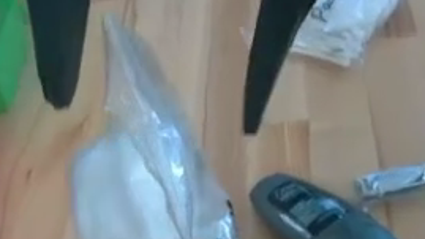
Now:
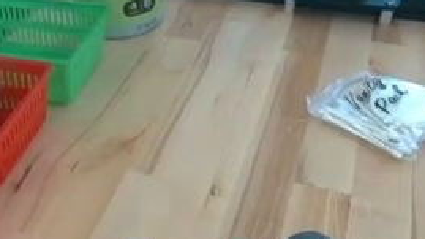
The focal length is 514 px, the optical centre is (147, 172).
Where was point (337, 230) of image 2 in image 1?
[300, 163]
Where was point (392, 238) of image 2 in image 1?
[357, 154]
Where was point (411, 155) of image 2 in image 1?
[358, 60]
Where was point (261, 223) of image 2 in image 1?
[225, 178]
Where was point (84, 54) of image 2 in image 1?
[6, 53]
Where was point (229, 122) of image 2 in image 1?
[171, 78]
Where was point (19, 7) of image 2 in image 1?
out of view
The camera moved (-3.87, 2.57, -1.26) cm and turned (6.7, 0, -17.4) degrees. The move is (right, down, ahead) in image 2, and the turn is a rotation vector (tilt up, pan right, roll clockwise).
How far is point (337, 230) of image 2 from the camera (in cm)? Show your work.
Same point in image 1: (300, 163)
Lens distortion: small
Without the rotation = (300, 163) rotated by (-6.7, 0, 17.4) degrees = (288, 269)
Shift in x = 288 - 337 = -49 px
Pixels from centre = 288 - 147 = 141 px
Depth = (focal length * move right - pixels from centre * move ahead) / shift = (514 * (-3.87) - 141 * (-1.26)) / (-49) = (-1989.18 - (-177.66)) / (-49) = -1811.52 / (-49) = 37.0 cm
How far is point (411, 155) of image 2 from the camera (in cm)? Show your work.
Same point in image 1: (358, 60)
Lens distortion: small
Without the rotation = (358, 60) rotated by (-6.7, 0, 17.4) degrees = (370, 188)
Shift in x = 370 - 411 = -41 px
Pixels from centre = 370 - 147 = 223 px
Depth = (focal length * move right - pixels from centre * move ahead) / shift = (514 * (-3.87) - 223 * (-1.26)) / (-41) = (-1989.18 - (-280.98)) / (-41) = -1708.2 / (-41) = 41.7 cm
